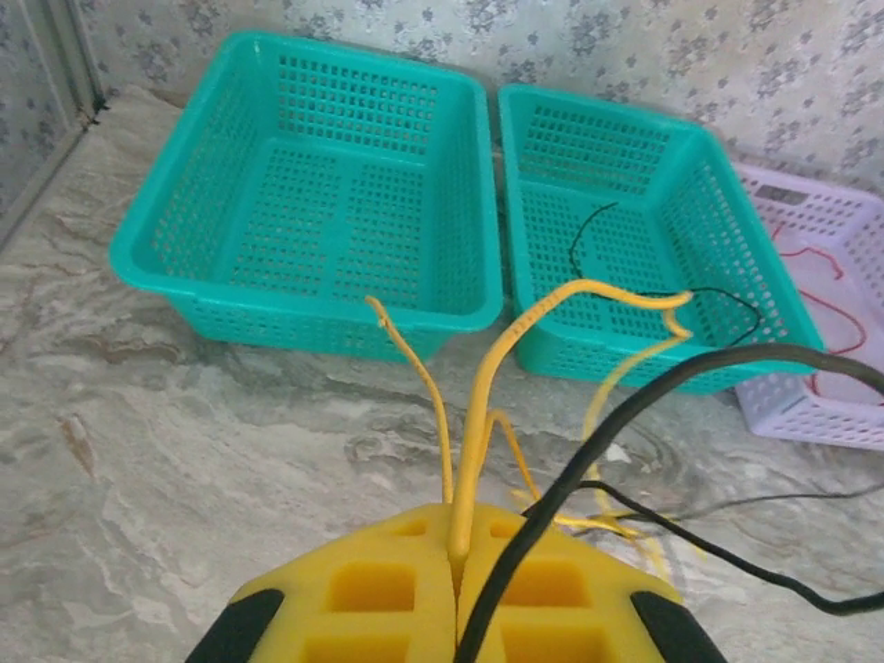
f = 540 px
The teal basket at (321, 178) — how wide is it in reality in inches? 10.3 inches.
